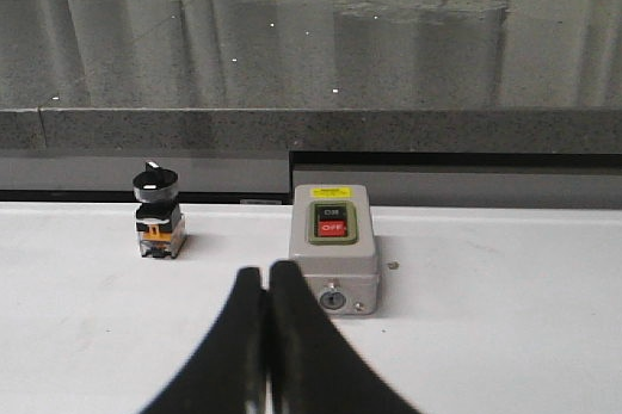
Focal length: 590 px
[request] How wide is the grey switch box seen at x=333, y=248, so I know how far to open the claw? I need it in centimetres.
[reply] roughly 5.6 cm
